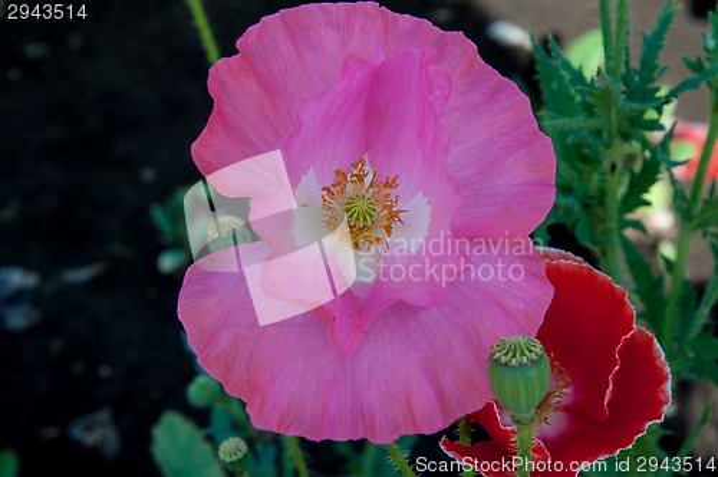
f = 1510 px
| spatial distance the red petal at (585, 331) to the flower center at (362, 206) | 6 centimetres |
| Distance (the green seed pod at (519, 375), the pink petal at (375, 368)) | 3 centimetres |
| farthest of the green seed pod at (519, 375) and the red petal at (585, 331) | the red petal |
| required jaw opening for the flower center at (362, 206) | 2 centimetres |
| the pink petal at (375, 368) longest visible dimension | 7 centimetres |
